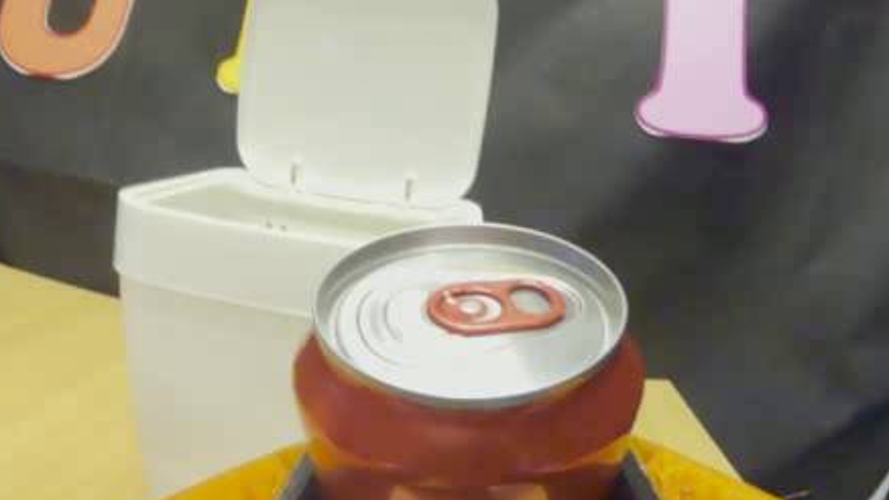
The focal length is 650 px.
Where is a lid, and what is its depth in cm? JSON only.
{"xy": [363, 29], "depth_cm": 47.7}
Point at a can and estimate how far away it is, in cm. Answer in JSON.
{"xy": [472, 354], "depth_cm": 10.0}
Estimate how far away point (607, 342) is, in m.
0.102
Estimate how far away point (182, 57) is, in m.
0.846
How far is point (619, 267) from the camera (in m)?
0.806
